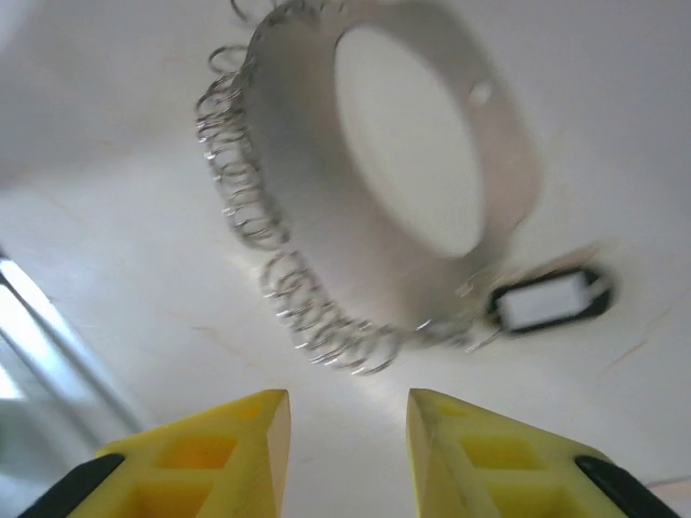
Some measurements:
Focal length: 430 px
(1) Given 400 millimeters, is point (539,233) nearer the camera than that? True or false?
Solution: true
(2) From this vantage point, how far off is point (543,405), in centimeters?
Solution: 17.2 centimeters
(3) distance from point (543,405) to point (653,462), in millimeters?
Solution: 42 millimeters
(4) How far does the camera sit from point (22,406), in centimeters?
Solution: 27.0 centimeters
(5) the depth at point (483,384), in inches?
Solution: 7.1 inches
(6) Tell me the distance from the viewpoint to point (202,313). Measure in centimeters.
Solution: 22.3 centimeters
